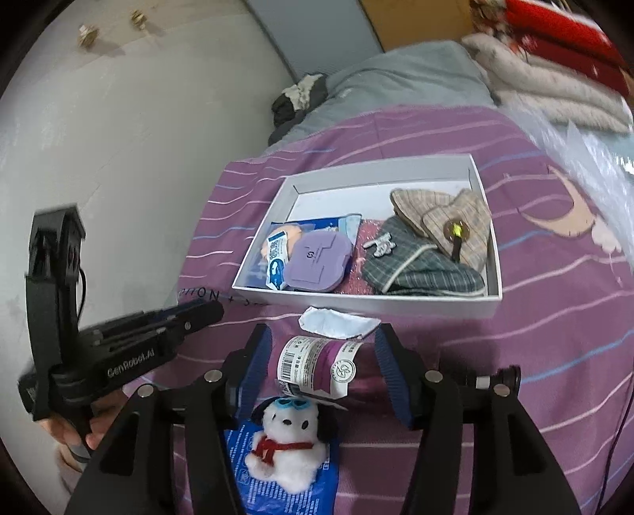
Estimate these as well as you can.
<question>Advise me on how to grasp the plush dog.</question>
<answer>Grip its body gently, avoiding the ears.</answer>
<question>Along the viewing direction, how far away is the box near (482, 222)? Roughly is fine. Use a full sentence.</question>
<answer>The camera is separated from the box near (482, 222) by 18 cm.</answer>
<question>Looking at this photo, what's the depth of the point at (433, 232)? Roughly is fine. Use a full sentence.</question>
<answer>The estimated depth of the point at (433, 232) from the camera is 20 cm.</answer>
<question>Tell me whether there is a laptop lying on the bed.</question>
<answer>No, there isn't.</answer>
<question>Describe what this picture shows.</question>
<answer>Black gripper jaws reach over a purple striped bedspread holding a plush dog, a labelled package and a white tray of cloths and small items, with another black device held by a hand at the left.</answer>
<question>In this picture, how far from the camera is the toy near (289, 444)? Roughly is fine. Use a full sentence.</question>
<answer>Measured from the camera, the toy near (289, 444) is 13 cm away.</answer>
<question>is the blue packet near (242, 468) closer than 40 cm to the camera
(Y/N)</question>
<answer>Y.</answer>
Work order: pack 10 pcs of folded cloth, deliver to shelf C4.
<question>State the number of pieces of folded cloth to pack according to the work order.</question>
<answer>The work order says to pack 10 pcs of folded cloth.</answer>
